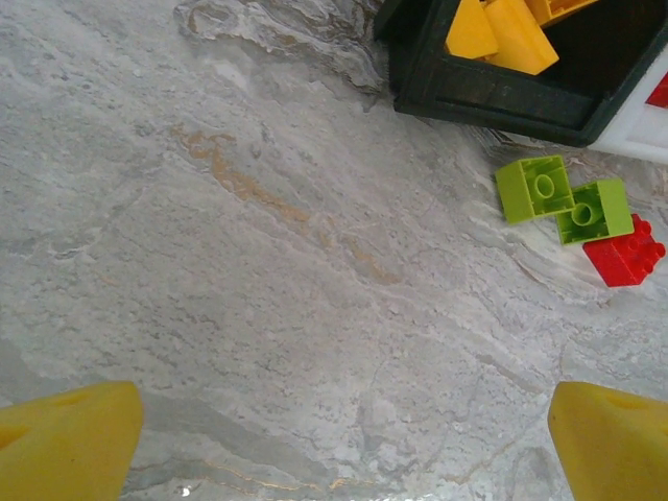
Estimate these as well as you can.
If the fingertips moved straight toward the black bin near (491, 99) and could travel 10 centimeters, would they fall short of it?
1) Yes 2) No
Answer:
1
Would moving the loose red brick near (624, 251) left or right bring it to the horizontal centre of the image?
1) right 2) left
Answer:
2
To place the loose red brick near (624, 251) at the black bin near (491, 99), would a person move it down or up in the picture?
1) down 2) up
Answer:
2
